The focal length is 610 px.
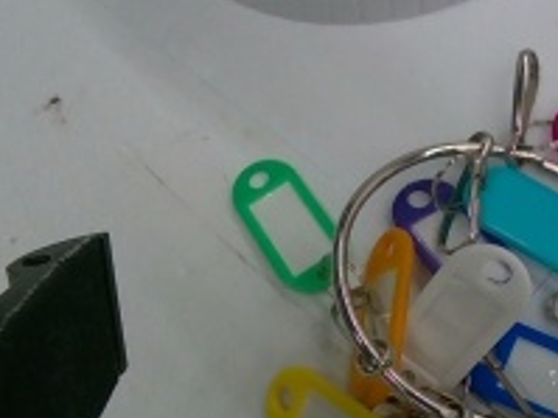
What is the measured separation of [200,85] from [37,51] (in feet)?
0.223

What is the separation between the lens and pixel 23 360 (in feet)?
0.235

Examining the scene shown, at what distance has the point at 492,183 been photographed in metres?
0.168

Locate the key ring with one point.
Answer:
[503, 304]

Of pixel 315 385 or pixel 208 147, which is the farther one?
pixel 208 147

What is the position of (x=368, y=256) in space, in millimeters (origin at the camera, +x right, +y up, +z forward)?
(26, -14, 175)

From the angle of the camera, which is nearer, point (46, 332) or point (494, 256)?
point (46, 332)

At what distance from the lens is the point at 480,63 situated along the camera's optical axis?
0.193 meters

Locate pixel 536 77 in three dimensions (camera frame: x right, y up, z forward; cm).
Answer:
(8.0, 4.1, 18.4)

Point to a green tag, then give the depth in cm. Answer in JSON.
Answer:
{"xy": [284, 223], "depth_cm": 18.5}

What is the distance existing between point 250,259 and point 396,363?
5.9 cm

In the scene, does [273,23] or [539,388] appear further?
[273,23]

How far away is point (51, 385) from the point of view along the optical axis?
76mm

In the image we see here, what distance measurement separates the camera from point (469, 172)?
0.560ft

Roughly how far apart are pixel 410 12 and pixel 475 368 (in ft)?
0.392

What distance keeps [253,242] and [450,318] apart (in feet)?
0.218

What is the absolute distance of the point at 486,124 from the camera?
7.24 inches

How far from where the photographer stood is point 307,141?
19.6 cm

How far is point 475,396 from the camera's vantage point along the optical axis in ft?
0.494
